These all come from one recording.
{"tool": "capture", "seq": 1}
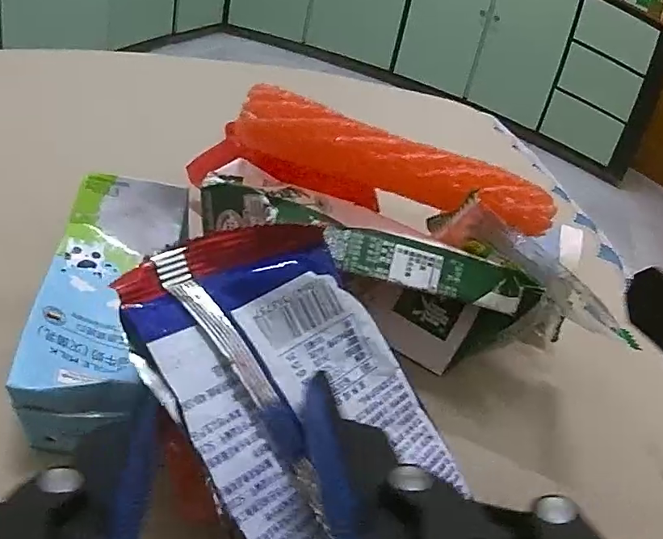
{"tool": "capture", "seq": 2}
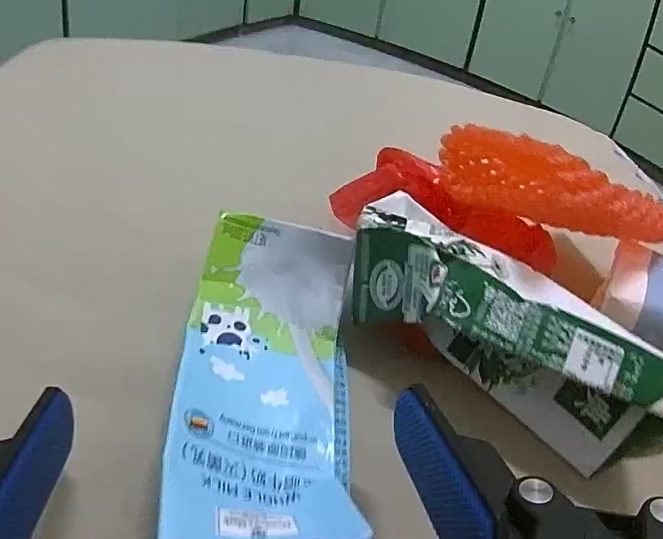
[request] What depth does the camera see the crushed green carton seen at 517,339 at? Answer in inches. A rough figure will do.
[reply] Looks like 6 inches.
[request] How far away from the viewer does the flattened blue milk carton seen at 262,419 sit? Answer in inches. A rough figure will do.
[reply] It's 5 inches away.
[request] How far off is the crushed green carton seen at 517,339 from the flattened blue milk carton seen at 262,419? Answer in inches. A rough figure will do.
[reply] roughly 3 inches
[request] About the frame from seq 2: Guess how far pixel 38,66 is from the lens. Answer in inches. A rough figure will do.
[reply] 13 inches, roughly.
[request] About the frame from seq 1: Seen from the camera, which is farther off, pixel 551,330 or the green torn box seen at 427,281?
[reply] Pixel 551,330.
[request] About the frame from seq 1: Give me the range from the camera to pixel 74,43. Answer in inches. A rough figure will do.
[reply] Estimated at 59 inches.
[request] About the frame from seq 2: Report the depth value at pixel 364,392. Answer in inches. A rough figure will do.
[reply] Approximately 6 inches.
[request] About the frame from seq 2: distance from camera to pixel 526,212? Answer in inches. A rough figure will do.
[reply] Maybe 6 inches.
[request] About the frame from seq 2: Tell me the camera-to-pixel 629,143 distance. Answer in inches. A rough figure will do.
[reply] 72 inches.
